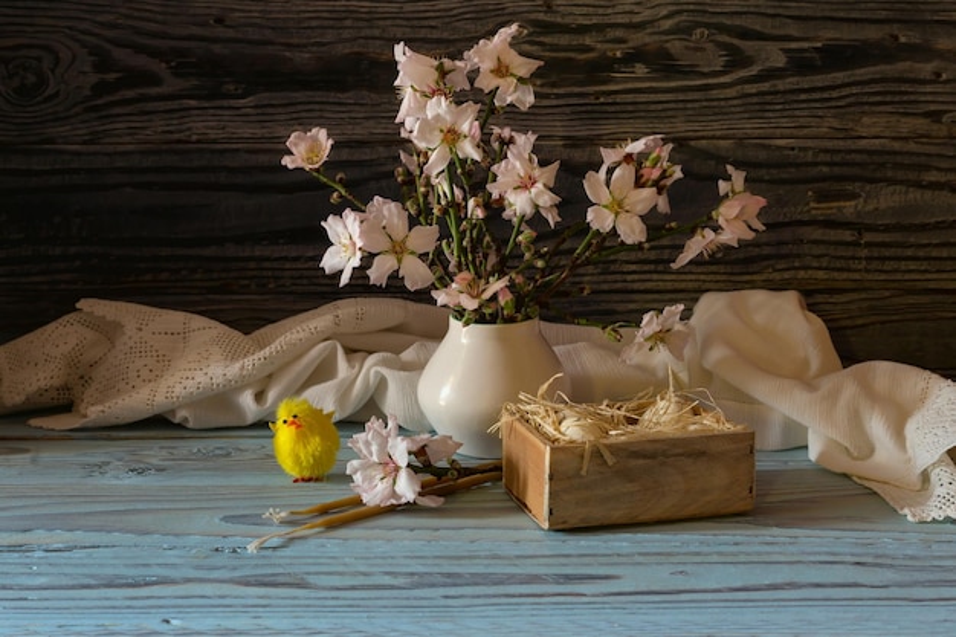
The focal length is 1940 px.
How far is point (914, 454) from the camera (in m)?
1.165
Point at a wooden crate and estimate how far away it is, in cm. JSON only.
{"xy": [629, 477], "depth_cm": 108.7}
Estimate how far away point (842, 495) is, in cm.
116.4
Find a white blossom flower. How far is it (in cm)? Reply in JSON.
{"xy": [526, 182], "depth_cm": 111.8}
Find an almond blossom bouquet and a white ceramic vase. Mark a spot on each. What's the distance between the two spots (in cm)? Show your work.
Almond blossom bouquet: at (503, 194), depth ≈ 113.1 cm
White ceramic vase: at (484, 379), depth ≈ 118.3 cm
Offset across the image ≈ 11.0 cm
Depth offset = 118.3 - 113.1 = 5.2 cm
Straight-line distance = √(offset across the image² + depth offset²) = √(11.0² + 5.2²) = 12.2 cm
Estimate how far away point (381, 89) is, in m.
1.413
